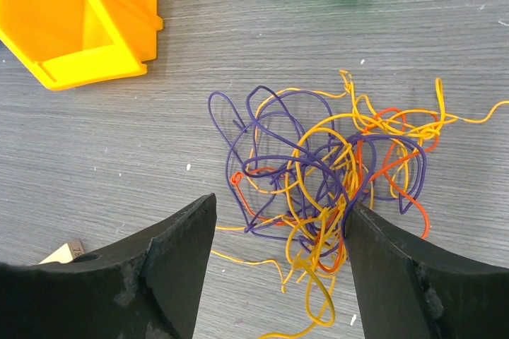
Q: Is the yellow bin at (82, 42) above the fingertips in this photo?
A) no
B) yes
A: B
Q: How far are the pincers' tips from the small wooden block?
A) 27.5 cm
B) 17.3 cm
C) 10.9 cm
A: A
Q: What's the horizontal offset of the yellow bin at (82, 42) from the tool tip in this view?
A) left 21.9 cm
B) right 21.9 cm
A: A
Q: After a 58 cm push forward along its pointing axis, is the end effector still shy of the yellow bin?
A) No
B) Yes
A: A
